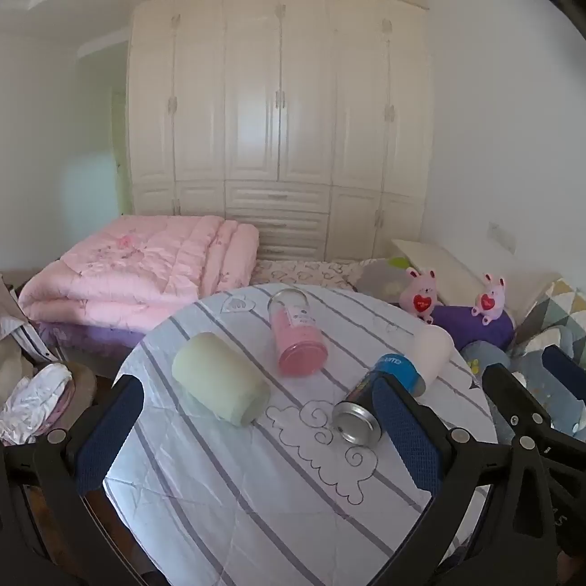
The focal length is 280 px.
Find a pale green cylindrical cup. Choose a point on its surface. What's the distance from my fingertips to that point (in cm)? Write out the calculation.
Where the fingertips would meet: pixel (256, 369), depth ≈ 13.1 cm
Pale green cylindrical cup: pixel (218, 379), depth ≈ 28.2 cm
Ahead = object depth - fingertip depth = 28.2 - 13.1 = 15.1 cm
Right of the fingertips ≈ -3.9 cm
Down from the fingertips ≈ 5.2 cm
Straight-line distance = √(ahead² + right² + down²) = √(15.1² + (-3.9)² + 5.2²) = 16.4 cm
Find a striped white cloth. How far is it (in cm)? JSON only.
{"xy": [244, 496], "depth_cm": 21.6}
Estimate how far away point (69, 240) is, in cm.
245.3
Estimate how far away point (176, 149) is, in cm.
180.2
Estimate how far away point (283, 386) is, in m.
0.35
